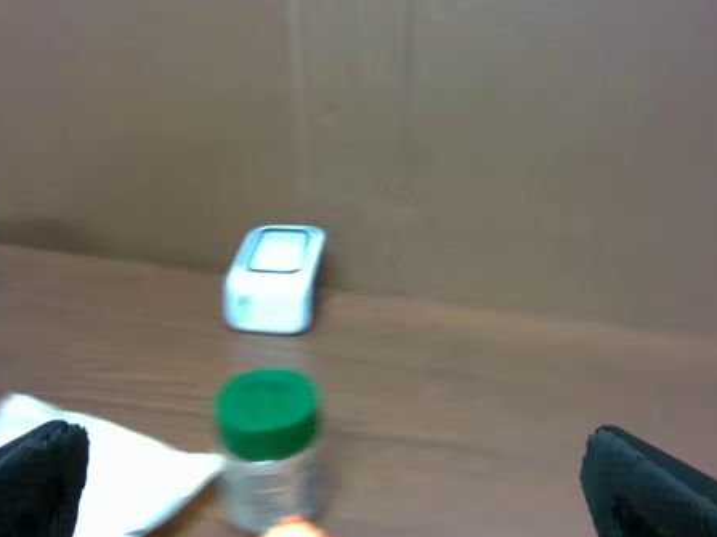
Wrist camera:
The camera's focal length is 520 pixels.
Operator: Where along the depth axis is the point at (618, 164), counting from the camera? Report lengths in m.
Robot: 0.541 m
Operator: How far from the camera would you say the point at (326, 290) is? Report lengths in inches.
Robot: 26.8 in
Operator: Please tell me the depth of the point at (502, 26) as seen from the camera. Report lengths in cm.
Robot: 53.2 cm
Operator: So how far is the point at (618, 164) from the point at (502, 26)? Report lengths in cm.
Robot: 18.4 cm
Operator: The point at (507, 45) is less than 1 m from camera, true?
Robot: yes
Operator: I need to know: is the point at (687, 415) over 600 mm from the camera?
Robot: no
